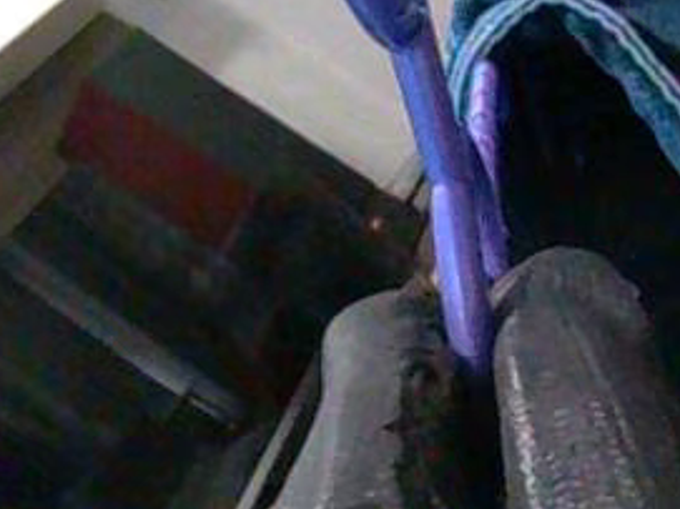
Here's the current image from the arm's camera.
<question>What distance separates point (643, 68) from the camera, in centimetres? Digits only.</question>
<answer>13.0</answer>
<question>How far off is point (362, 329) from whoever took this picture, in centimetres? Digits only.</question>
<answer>8.3</answer>
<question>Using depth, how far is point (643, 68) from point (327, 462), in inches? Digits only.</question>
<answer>3.3</answer>
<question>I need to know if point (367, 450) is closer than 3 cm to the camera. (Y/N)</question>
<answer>N</answer>
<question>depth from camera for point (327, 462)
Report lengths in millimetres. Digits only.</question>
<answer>69</answer>
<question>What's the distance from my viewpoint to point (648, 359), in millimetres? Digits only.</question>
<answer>75</answer>
